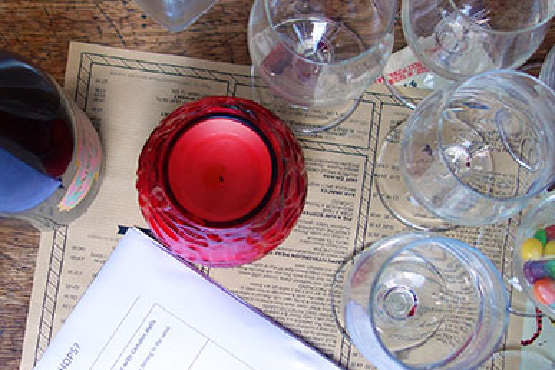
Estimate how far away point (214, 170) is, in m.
0.44
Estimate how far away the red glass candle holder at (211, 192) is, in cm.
43.7
